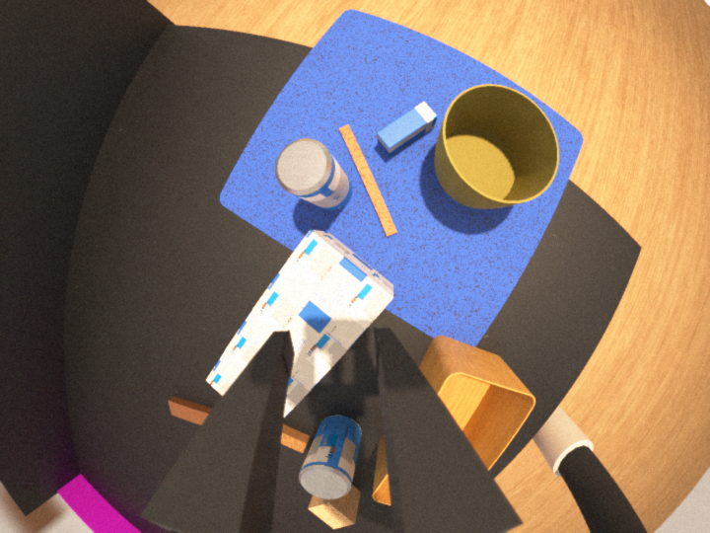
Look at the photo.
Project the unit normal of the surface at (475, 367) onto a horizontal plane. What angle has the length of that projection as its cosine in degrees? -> 0
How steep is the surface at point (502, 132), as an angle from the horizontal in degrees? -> 82
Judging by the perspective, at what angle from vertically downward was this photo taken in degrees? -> 9
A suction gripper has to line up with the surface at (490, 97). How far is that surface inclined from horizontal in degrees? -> 89
